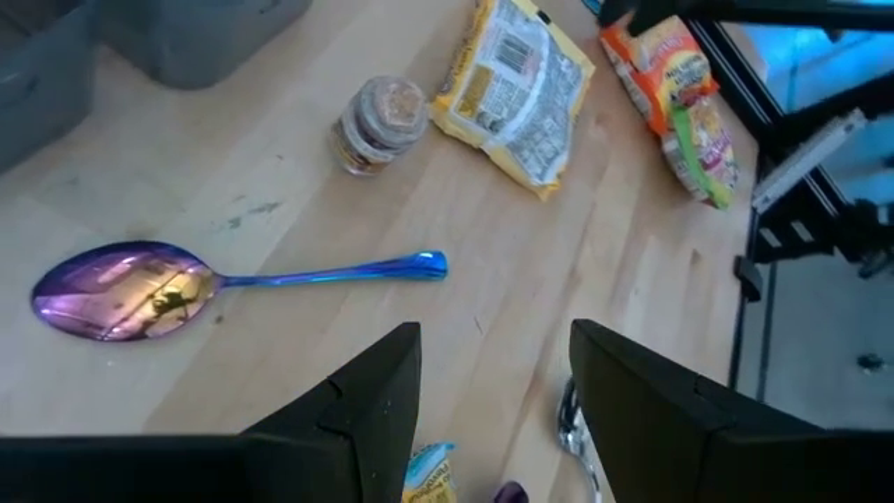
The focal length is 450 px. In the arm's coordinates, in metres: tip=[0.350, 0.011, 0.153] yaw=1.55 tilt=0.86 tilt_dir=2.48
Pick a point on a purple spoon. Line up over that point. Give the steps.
Purple spoon: pixel (126, 292)
Where the gripper would land: (299, 367)
Gap right in the image ≈ -0.080 m
Gap up in the image ≈ 0.027 m
Image right, in the arm's axes = (cos(yaw), sin(yaw)) = (cos(1.55), sin(1.55)) = (0.021, 1.000)
Image up, in the arm's axes = (-sin(yaw), cos(yaw)) = (-1.000, 0.021)
Move = gap right × image right + gap up × image up = -0.080 × (0.021, 1.000) + 0.027 × (-1.000, 0.021) = (-0.029, -0.079) m
Target = tip + move = (0.350, 0.011) + (-0.029, -0.079) = (0.321, -0.068) m
Length of the move = √((-0.029)² + (-0.079)²) = 0.084 m
Lined up before the move (within 0.02 m)? 0.084 ≥ 0.02, so no
